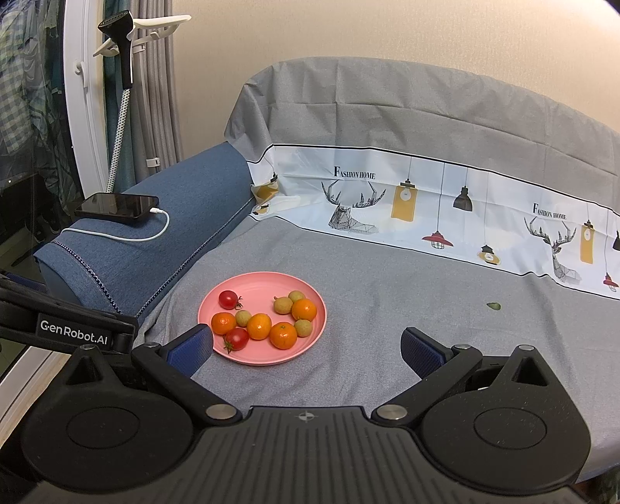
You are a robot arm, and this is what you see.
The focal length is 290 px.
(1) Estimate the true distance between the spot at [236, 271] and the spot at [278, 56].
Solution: 74.5 cm
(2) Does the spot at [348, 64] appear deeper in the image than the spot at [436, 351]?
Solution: Yep
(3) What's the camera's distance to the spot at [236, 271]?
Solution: 53.9 cm
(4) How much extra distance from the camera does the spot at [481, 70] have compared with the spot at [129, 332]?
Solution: 49.1 cm
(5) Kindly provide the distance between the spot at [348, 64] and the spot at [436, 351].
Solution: 80.8 cm
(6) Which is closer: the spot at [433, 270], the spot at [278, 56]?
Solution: The spot at [433, 270]
